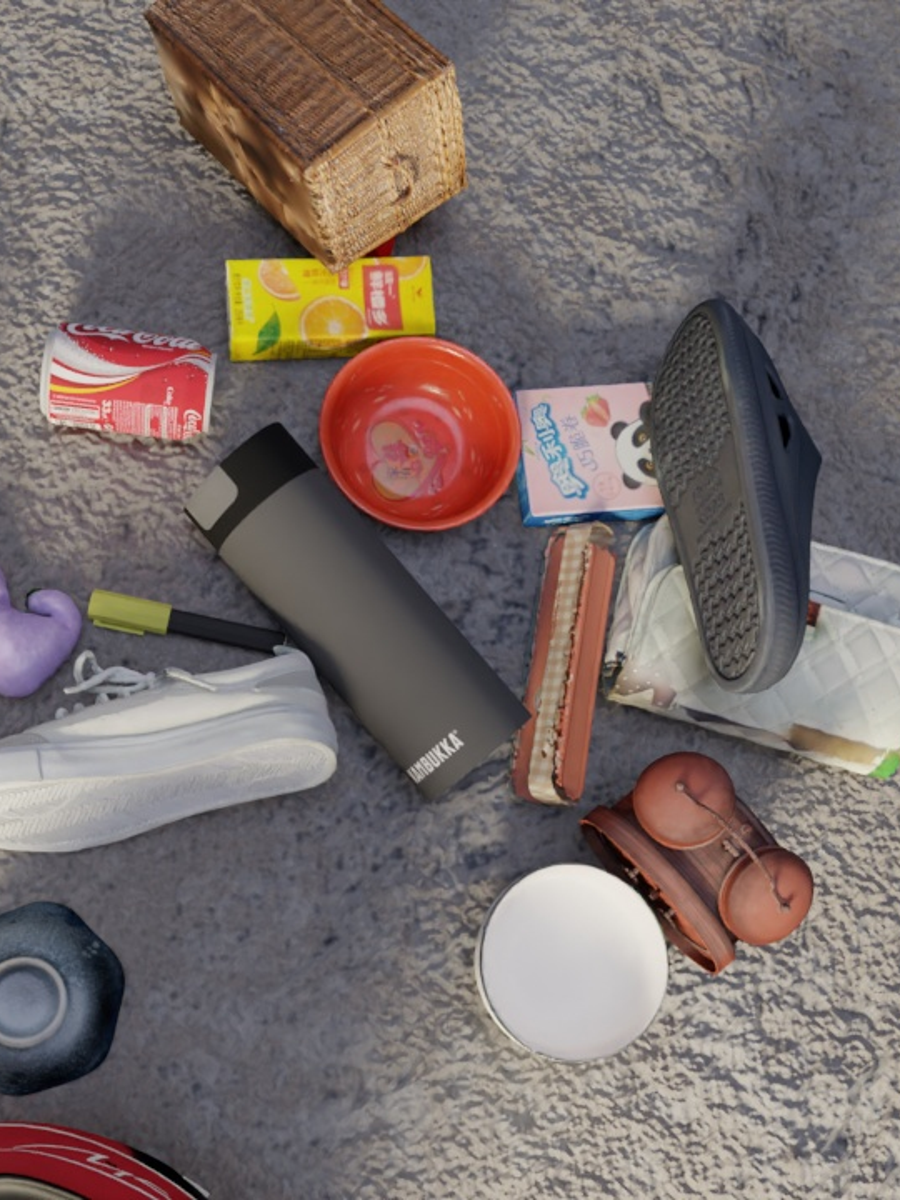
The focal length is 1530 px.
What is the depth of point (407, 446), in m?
0.965
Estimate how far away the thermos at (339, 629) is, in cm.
93.8
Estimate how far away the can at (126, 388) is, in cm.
96.5
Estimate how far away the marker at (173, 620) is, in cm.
95.8
